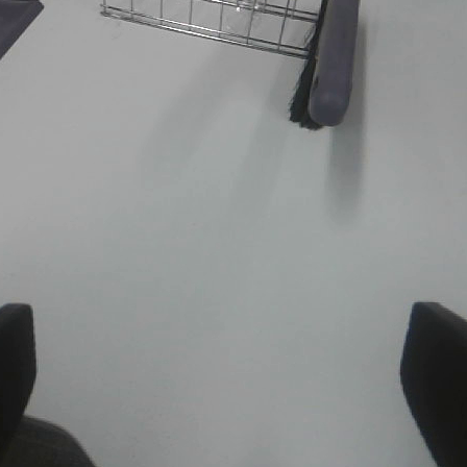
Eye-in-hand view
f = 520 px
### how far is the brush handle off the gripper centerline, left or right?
Right by 0.082 m.

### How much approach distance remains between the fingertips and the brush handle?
0.261 m.

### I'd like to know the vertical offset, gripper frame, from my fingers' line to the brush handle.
Up by 0.024 m.

